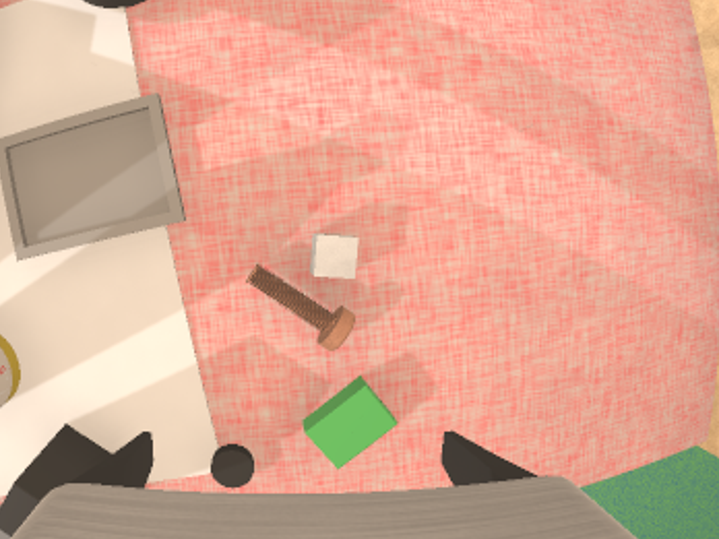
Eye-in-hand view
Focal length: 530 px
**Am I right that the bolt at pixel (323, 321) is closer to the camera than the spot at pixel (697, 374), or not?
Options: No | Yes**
Yes

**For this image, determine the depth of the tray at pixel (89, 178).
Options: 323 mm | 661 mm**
323 mm

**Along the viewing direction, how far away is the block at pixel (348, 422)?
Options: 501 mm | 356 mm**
356 mm

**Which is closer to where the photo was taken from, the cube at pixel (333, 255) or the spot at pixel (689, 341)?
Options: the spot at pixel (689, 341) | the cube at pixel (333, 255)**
the cube at pixel (333, 255)

